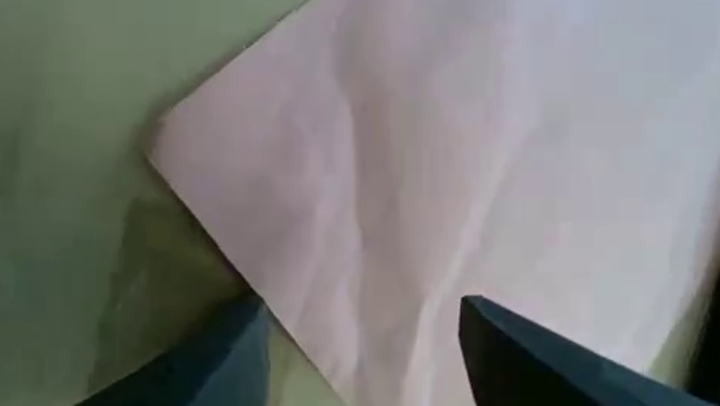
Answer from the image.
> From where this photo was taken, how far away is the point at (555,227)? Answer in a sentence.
The camera is separated from the point at (555,227) by 15.7 cm.
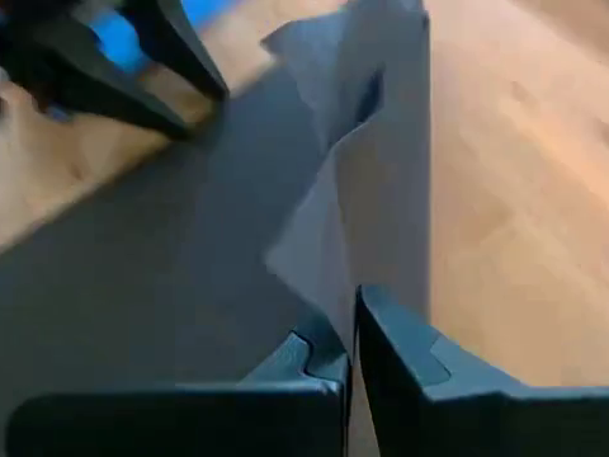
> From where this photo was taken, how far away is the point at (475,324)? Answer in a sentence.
The camera is separated from the point at (475,324) by 17.1 cm.
